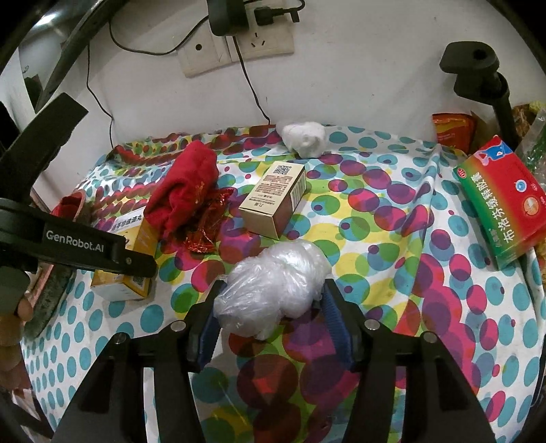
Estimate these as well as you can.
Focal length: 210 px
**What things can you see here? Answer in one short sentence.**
There are crumpled white wads, small boxes, a red cloth, shiny packets, black gripper parts, a patterned tablecloth, and a wall socket with cables.

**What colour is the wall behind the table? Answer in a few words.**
White or off-white

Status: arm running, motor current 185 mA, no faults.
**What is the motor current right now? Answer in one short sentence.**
The motor current is 185 mA.

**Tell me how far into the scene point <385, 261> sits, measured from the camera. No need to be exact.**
About 127 millimetres from the camera.

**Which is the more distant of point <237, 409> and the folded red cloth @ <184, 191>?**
The folded red cloth @ <184, 191> is further away.

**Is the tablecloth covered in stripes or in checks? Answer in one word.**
Neither

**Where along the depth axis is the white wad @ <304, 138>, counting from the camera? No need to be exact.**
Close to 199 millimetres.

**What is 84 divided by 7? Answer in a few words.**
It is 12

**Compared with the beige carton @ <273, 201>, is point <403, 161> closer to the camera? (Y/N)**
N

